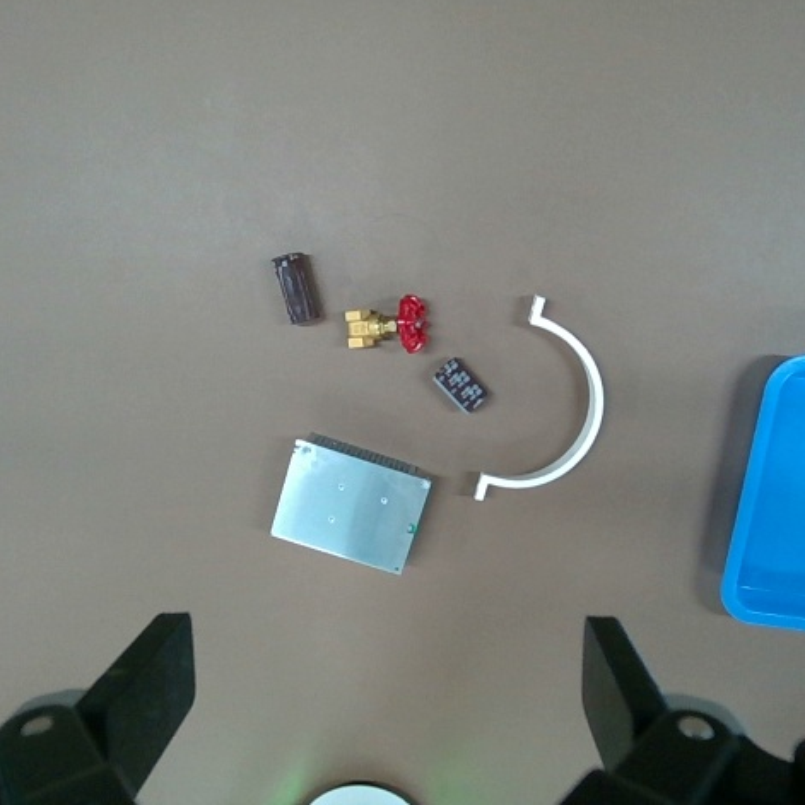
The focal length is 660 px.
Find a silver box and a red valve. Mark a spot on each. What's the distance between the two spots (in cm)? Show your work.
Silver box: pixel (349, 498), depth ≈ 61.6 cm
Red valve: pixel (414, 310), depth ≈ 58.8 cm
Gap in the image plane ≈ 18.1 cm
Depth gap = 61.6 − 58.8 = 2.8 cm
Total distance = √(gap in the image plane² + depth gap²) = √(18.1² + 2.8²) = 18.3 cm
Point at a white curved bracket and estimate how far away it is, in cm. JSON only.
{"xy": [597, 395], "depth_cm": 60.8}
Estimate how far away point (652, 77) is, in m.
0.58
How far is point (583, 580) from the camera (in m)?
0.67
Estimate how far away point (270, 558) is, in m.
0.67
